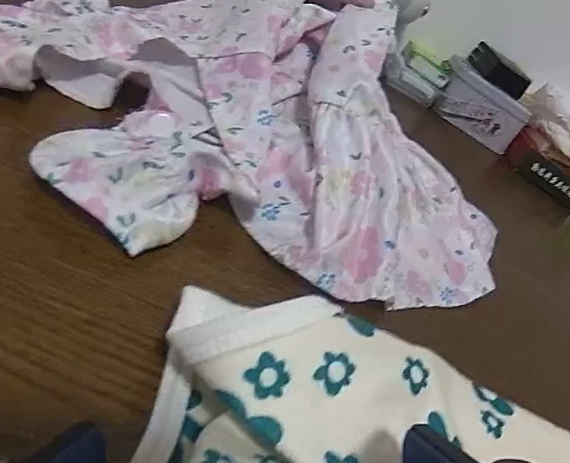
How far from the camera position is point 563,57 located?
24.40 inches

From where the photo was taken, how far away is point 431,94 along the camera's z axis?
0.599 m

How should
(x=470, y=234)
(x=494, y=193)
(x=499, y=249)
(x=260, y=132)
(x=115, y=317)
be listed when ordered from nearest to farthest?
(x=115, y=317)
(x=260, y=132)
(x=470, y=234)
(x=499, y=249)
(x=494, y=193)

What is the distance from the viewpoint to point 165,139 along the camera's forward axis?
25.4cm

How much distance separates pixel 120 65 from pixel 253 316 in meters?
0.188

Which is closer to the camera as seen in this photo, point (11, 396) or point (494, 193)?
point (11, 396)

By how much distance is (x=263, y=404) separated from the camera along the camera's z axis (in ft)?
0.506

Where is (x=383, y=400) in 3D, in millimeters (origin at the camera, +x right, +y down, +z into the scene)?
(31, 52, 171)

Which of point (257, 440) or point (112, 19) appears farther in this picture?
point (112, 19)

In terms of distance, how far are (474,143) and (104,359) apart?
51.6cm

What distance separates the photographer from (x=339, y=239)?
26.0cm

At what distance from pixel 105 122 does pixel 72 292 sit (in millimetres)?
116

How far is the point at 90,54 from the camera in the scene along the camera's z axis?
28.9 centimetres

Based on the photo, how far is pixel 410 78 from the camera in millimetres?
594

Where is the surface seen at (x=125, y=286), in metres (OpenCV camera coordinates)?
(-0.059, 0.020, 0.206)

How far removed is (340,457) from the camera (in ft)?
0.502

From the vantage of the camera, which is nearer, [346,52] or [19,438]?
[19,438]

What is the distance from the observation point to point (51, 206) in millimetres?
218

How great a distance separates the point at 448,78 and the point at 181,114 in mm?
402

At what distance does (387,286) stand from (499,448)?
9.1 centimetres

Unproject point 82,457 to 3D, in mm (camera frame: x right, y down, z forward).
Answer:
(-46, 51, 117)

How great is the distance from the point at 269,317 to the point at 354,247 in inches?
4.16

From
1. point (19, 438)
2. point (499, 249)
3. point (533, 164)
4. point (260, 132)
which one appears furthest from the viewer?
point (533, 164)
